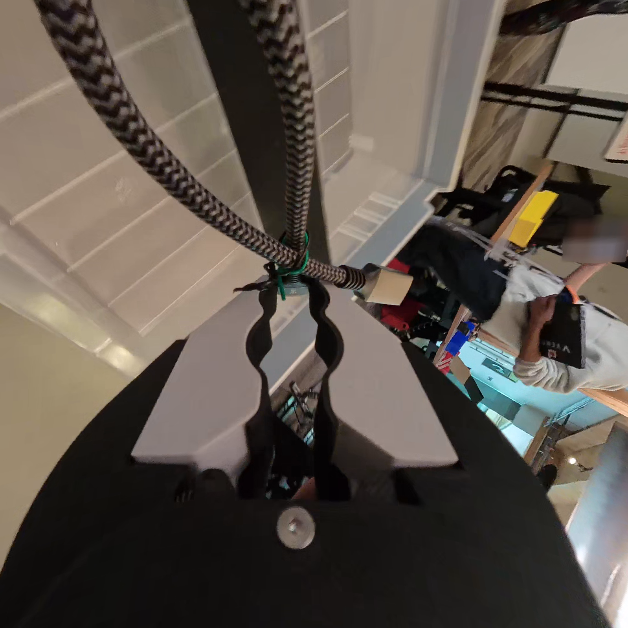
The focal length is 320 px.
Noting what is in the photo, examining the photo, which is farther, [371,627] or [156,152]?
[156,152]

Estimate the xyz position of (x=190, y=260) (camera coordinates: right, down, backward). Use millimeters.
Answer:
(-93, -40, -229)

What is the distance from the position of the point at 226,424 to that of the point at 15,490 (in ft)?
0.836

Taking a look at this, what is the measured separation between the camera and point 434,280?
9.093ft

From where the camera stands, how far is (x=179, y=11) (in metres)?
0.151

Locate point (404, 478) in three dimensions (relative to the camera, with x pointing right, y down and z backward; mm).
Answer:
(17, 32, -63)

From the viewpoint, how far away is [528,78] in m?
3.248

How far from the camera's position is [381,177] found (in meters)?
0.301

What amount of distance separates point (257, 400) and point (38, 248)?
15.7 cm

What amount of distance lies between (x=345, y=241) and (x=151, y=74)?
166mm

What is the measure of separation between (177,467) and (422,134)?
0.297 m

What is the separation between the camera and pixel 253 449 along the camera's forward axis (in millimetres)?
72

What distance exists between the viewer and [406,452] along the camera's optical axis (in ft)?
0.218

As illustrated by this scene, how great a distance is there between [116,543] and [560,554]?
0.227 ft

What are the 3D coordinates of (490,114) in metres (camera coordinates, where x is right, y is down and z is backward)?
(1.544, -1.765, -2.894)

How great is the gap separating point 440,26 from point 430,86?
3.4 cm

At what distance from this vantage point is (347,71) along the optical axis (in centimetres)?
26.0

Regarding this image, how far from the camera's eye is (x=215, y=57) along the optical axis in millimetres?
165

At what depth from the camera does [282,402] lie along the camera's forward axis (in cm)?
252.8

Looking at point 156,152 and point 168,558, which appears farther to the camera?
point 156,152
